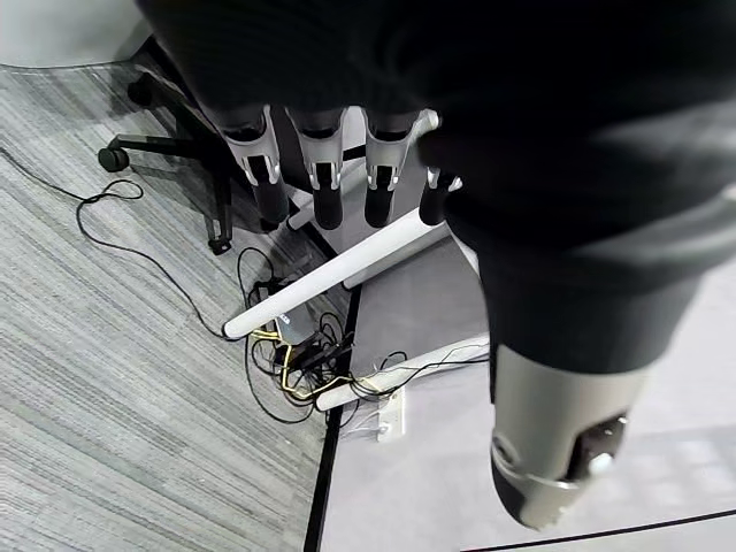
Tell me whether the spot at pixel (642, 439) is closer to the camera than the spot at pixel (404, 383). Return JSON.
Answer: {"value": true}
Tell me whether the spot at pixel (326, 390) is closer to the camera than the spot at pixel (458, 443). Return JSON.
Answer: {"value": false}
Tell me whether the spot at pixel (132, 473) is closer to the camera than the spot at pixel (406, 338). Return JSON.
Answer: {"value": true}
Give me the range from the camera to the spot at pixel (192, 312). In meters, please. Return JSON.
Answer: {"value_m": 0.861}
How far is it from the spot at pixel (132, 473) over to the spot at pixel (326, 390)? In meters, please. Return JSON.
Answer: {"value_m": 0.524}
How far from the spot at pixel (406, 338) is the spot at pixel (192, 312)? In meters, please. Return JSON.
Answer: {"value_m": 0.627}
